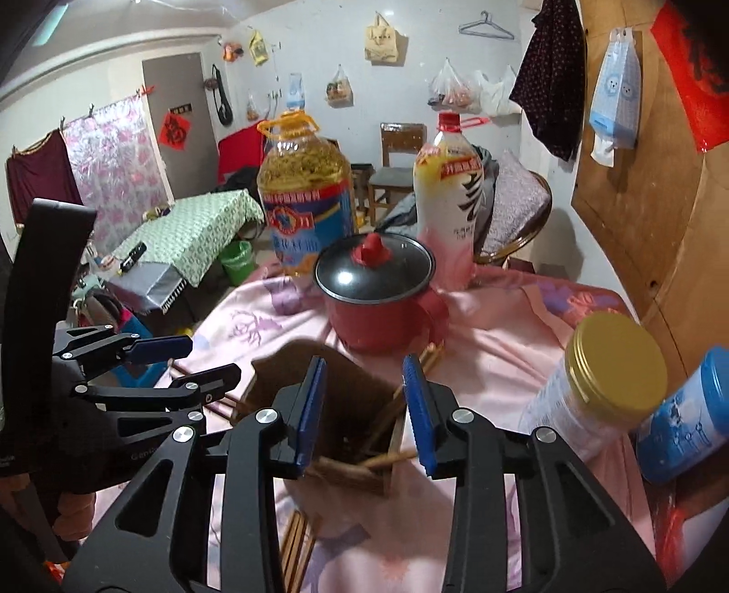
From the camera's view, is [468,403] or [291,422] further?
[468,403]

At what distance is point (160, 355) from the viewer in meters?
0.156

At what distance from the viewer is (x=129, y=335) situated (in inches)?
5.54

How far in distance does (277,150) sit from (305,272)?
0.220 meters

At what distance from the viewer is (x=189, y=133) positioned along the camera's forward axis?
6.803 ft

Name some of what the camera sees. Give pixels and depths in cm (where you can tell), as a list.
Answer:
- large oil jug [305, 200]: 40.7 cm
- tall red-capped bottle [449, 200]: 35.6 cm
- blue-capped container [683, 420]
- gold lid [615, 360]
- wooden chair [403, 139]: 208.8 cm
- worktop [479, 365]: 37.4 cm

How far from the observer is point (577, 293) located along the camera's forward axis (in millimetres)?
450

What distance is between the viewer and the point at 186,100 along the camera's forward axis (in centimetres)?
186.7

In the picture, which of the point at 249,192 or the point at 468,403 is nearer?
the point at 468,403

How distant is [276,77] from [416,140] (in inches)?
57.07

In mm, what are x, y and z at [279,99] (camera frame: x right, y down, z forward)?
(-810, -1809, 2093)

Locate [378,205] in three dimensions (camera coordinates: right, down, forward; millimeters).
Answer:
(107, -707, 2210)

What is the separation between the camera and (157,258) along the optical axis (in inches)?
51.58

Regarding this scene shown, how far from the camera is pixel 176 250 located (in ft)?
4.378

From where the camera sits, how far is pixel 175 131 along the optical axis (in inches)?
74.66

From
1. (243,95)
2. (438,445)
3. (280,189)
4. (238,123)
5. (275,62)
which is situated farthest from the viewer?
(238,123)

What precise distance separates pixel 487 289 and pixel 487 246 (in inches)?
20.45

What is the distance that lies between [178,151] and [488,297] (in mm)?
2903
